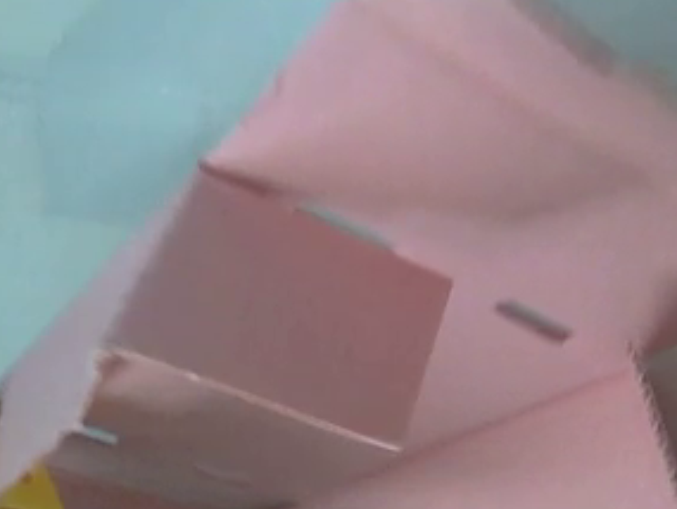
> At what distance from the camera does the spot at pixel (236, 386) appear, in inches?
5.8 inches
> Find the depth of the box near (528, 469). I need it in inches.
8.8 inches
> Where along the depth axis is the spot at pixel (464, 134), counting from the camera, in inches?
5.6 inches
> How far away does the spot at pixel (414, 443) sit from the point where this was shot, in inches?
10.1 inches
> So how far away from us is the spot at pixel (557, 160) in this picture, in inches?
5.7 inches
